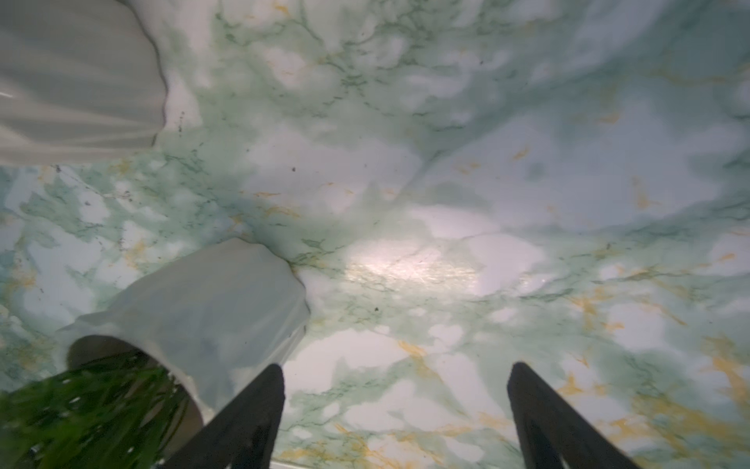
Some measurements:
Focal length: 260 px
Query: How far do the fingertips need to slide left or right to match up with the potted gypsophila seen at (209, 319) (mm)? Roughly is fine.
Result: 89 millimeters left
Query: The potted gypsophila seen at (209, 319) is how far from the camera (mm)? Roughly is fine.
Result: 127 millimeters
